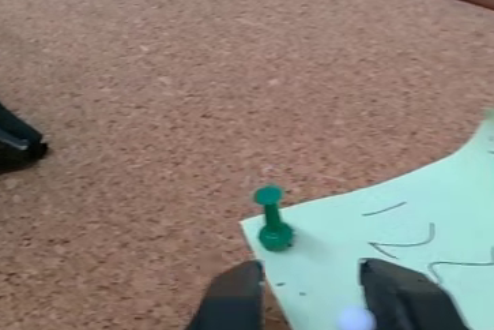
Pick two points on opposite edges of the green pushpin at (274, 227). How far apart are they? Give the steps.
Physical size ≈ 1.5 cm
Edge pixels: (271, 186), (277, 251)
Apparent size = √((277 - 271)² + (251 - 186)²) = 65 px
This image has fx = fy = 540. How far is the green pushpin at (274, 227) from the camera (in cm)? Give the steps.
Distance = focal length × physical size / apparent size = 540 × 1.5 / 65 = 12.5 cm
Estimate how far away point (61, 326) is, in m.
0.109
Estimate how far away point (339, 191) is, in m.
0.135
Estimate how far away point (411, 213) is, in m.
0.128
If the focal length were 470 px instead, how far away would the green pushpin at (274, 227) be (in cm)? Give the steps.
Distance = focal length × physical size / apparent size = 470 × 1.5 / 65 = 10.8 cm
